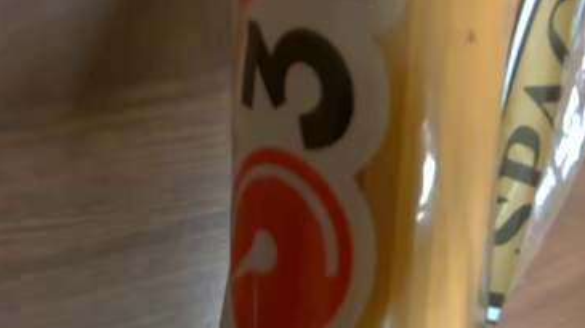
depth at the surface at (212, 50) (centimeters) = 26
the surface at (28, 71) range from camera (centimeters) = 25
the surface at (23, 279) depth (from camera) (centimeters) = 27
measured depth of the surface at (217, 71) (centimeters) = 26
